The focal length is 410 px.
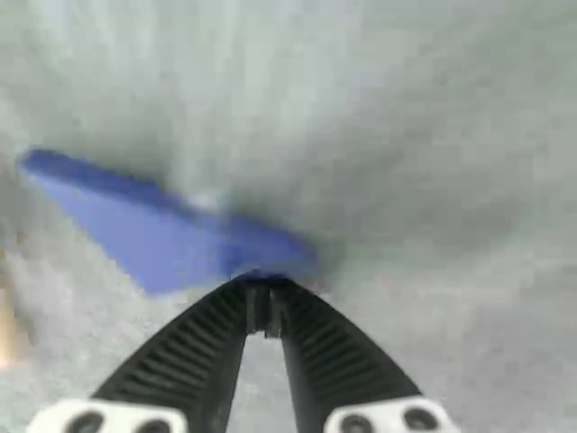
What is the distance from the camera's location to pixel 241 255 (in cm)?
11.2

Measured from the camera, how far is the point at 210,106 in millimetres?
95

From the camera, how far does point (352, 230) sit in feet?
0.37

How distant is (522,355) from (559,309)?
2.2cm

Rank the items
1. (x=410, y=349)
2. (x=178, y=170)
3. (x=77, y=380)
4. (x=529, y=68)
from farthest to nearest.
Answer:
(x=77, y=380) → (x=410, y=349) → (x=178, y=170) → (x=529, y=68)

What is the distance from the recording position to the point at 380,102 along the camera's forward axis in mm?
91

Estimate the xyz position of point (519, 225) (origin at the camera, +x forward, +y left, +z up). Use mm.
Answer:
(107, -58, -2)

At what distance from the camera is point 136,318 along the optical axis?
0.14 meters

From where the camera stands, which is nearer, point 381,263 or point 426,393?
point 381,263

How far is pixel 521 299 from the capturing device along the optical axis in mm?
122

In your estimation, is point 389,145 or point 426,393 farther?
point 426,393

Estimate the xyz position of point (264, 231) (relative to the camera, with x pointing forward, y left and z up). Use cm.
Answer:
(11.2, 0.9, -0.4)

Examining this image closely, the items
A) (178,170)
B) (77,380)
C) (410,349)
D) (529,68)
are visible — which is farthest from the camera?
(77,380)

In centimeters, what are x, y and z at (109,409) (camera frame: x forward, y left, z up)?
(7.3, 3.3, -3.4)

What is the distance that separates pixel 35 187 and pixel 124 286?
0.04 m

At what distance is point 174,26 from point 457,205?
0.258 ft

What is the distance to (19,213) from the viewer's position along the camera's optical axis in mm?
116

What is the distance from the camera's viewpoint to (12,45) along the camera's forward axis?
8.9 centimetres

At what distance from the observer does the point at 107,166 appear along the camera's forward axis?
0.10 m

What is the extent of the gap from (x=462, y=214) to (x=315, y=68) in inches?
2.11

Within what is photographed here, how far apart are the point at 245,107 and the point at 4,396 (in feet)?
0.54

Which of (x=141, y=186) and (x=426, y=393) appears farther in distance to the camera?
(x=426, y=393)

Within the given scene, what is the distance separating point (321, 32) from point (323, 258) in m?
0.06
